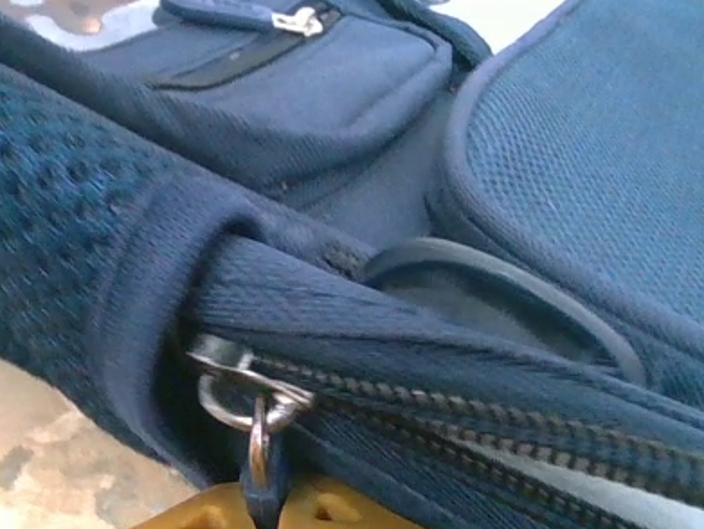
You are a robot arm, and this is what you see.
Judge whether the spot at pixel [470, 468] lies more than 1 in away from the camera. Yep
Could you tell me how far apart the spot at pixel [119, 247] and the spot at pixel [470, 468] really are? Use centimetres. 4.5 cm
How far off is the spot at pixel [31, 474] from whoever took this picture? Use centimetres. 15.6 cm
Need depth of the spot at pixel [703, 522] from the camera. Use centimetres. 7.3 cm
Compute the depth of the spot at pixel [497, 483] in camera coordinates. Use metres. 0.079 m
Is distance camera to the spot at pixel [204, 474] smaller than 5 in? Yep
